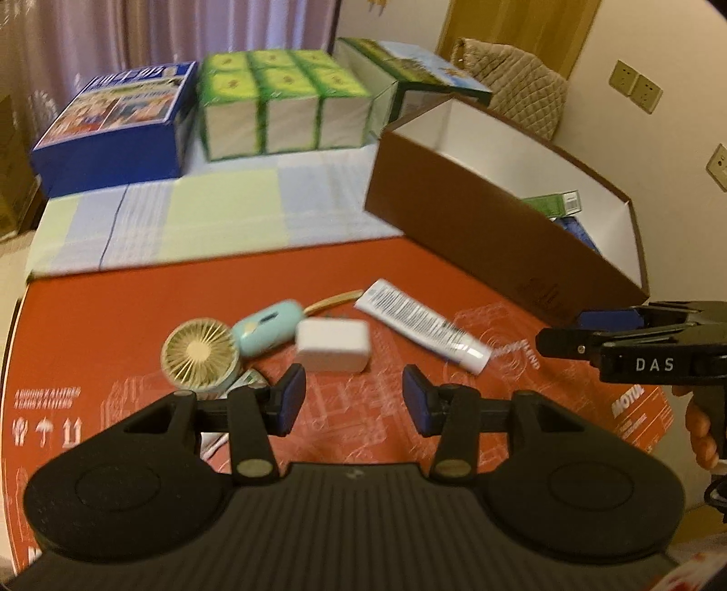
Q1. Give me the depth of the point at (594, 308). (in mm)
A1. Roughly 300 mm from the viewpoint.

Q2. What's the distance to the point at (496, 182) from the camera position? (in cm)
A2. It's about 52.0 cm away.

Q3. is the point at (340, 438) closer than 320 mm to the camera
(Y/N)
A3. Y

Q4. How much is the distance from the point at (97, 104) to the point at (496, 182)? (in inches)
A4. They're about 25.8 in apart.

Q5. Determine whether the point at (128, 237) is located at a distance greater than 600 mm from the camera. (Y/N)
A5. N

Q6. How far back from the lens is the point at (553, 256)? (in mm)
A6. 299 mm, roughly.

